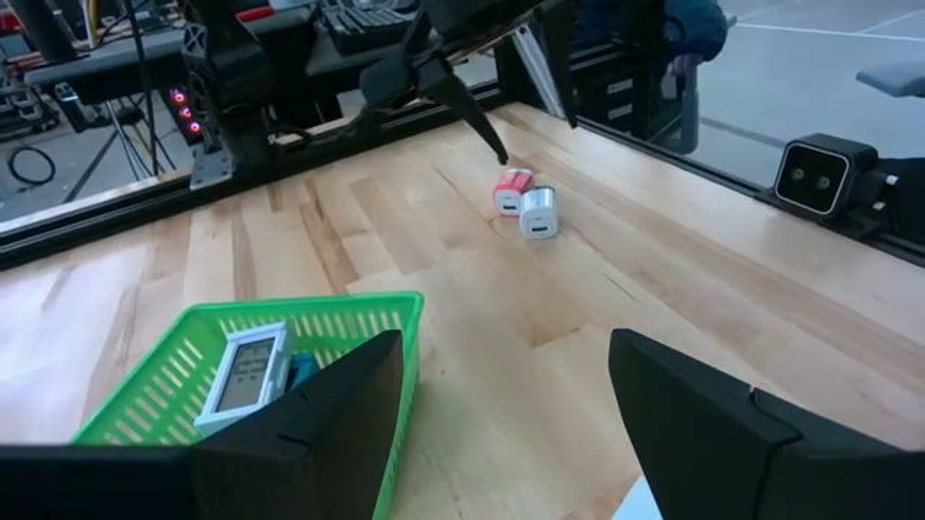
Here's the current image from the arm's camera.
Advance the TCP 20 centimetres along its approach direction: would it remain short of the green tray seen at (174, 361)? Yes or no? no
To get the green tray seen at (174, 361) straight ahead of the gripper, up or down in its camera view? Use a full sentence. In the gripper's camera frame, the direction toward the green tray seen at (174, 361) is down.
In which direction and by how much should the end effector translate sideways to align with the green tray seen at (174, 361), in cm? Round it. Use a full sentence. The TCP must translate sideways to align with the green tray seen at (174, 361), by 17 centimetres to the left.
